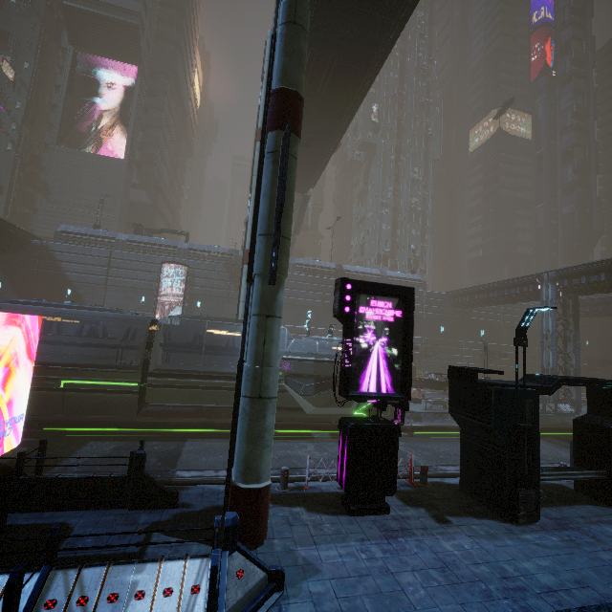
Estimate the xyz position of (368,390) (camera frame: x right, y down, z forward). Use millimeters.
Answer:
(1700, 2297, 8305)

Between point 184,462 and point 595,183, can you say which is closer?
point 184,462

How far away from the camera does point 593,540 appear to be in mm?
7473

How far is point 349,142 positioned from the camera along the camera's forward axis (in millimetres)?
63438

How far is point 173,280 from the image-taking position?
105 ft

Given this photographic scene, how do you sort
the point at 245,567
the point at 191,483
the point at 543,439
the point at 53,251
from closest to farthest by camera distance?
the point at 245,567 → the point at 191,483 → the point at 543,439 → the point at 53,251

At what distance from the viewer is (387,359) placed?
8.52 meters

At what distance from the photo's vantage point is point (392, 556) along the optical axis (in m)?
6.36

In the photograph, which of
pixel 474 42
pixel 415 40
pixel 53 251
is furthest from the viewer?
pixel 474 42

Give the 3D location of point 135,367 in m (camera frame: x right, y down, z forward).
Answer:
(-9.62, 3.48, 17.25)

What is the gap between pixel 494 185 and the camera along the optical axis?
6412 centimetres

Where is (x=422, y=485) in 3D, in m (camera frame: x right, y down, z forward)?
(3.70, 5.72, 9.76)

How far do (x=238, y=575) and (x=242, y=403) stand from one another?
279 centimetres

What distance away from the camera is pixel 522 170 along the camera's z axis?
65.0 metres

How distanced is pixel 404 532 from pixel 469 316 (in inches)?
1521

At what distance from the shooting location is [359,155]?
208ft

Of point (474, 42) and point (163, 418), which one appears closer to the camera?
point (163, 418)

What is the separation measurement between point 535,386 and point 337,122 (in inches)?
828

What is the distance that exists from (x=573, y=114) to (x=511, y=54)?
20.1m

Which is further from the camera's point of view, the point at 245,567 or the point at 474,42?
the point at 474,42

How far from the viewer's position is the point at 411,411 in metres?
21.3

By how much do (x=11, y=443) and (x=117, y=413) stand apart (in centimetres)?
401

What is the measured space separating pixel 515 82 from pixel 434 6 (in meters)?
23.7
